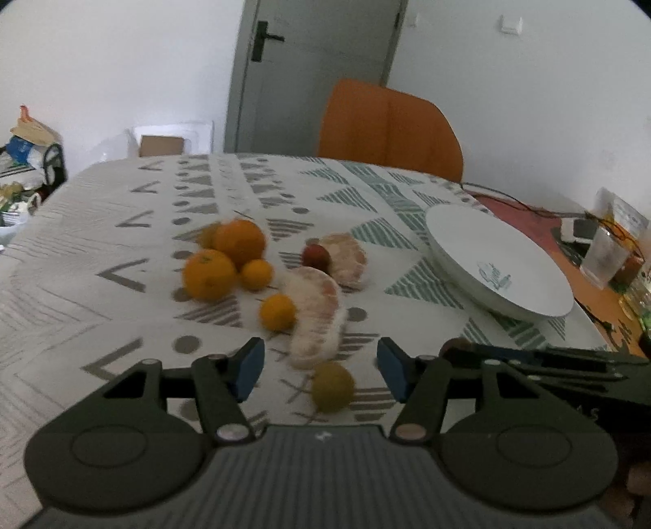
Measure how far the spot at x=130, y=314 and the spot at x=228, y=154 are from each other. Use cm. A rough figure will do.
35
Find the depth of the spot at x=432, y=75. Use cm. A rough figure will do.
117
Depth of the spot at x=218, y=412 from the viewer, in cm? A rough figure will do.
7
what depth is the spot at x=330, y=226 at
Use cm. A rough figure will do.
32
